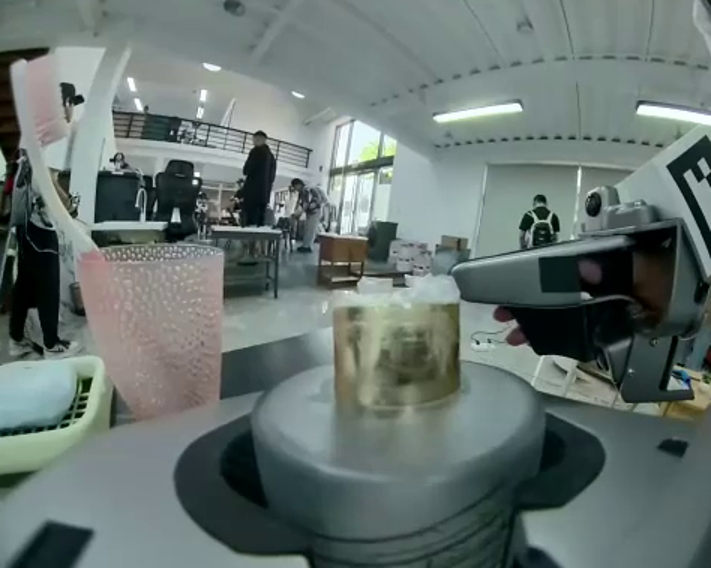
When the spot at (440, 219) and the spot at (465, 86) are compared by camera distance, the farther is the spot at (440, 219).
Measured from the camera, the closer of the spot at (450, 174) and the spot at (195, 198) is the spot at (195, 198).
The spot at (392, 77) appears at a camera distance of 7.9 feet.
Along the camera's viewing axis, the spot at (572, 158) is 8.5 feet out.
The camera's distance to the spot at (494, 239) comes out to 13.3 feet.
